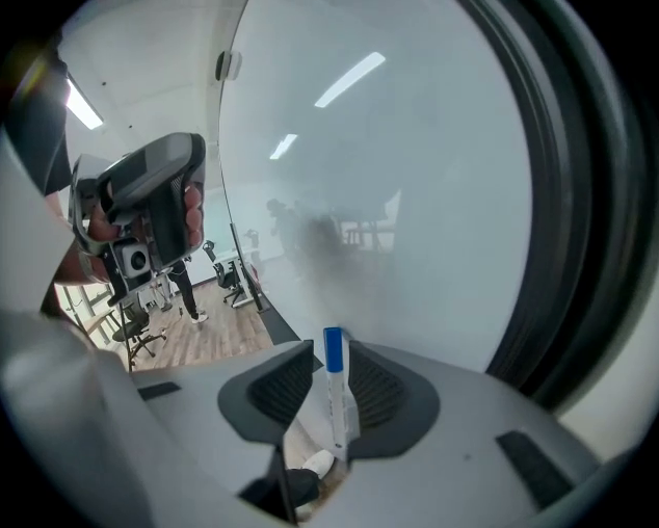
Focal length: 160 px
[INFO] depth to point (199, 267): 3.26 meters
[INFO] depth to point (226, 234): 4.08 meters
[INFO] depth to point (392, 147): 0.06 meters
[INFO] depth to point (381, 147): 0.07 meters
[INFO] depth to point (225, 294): 2.82 meters
